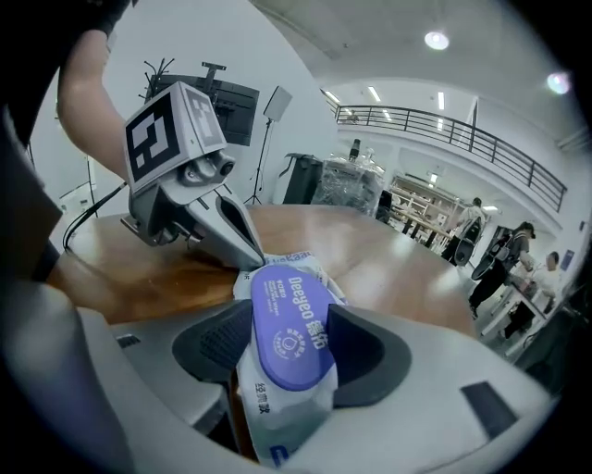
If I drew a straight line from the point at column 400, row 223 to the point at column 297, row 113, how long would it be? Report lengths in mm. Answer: approx. 4397 mm
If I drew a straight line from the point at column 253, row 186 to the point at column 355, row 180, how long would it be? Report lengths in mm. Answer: approx. 1480 mm
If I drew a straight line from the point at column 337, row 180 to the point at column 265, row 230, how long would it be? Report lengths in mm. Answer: approx. 1120 mm
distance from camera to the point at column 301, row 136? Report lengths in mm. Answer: approx. 2171 mm
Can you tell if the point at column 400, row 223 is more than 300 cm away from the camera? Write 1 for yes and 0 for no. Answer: 1
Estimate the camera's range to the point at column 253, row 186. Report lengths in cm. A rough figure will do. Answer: approx. 202 cm
